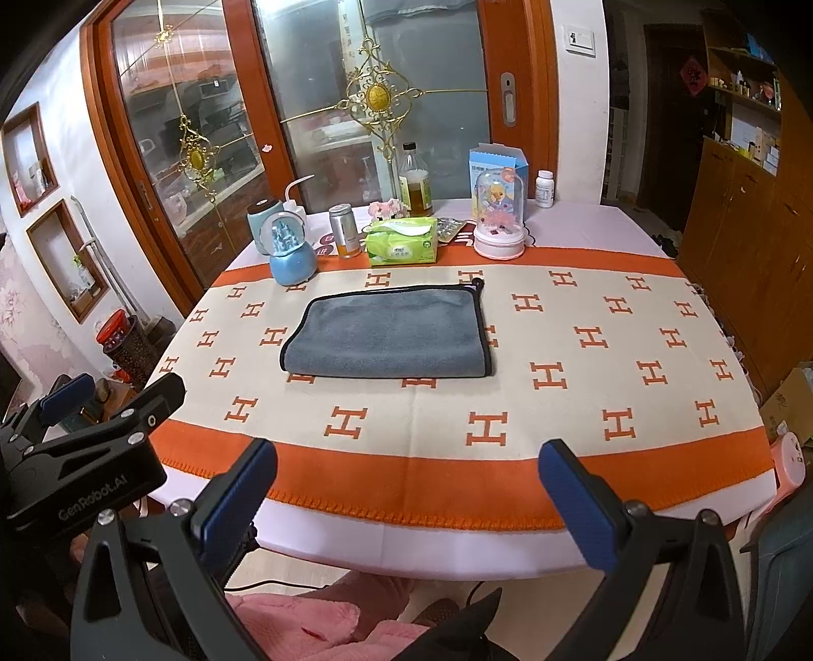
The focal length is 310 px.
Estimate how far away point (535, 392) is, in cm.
37.6
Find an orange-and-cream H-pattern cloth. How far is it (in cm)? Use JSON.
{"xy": [611, 356], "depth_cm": 39.1}
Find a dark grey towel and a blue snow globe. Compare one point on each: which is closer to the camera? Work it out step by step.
Dark grey towel: pixel (425, 331), depth ≈ 45.4 cm
Blue snow globe: pixel (292, 260), depth ≈ 57.8 cm
Comparison: 45.4 < 57.8
Closer to the camera: dark grey towel
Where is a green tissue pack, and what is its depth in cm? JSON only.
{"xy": [396, 242], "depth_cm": 57.0}
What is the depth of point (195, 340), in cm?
55.4
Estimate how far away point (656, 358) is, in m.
0.372
